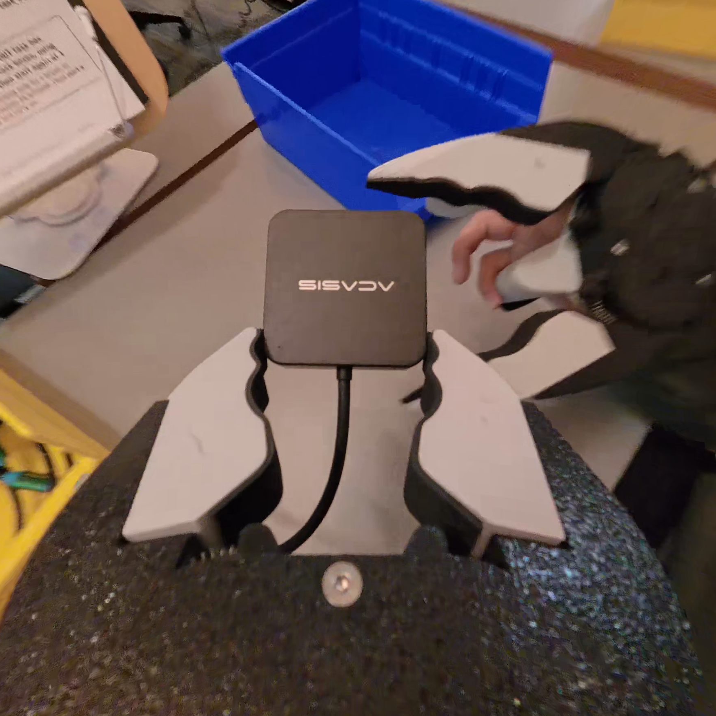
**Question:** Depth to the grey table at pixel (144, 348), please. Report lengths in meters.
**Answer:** 0.343

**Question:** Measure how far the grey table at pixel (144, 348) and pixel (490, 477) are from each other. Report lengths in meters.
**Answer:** 0.377

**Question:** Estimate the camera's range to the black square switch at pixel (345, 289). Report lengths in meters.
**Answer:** 0.121

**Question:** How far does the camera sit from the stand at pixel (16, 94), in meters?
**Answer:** 0.281

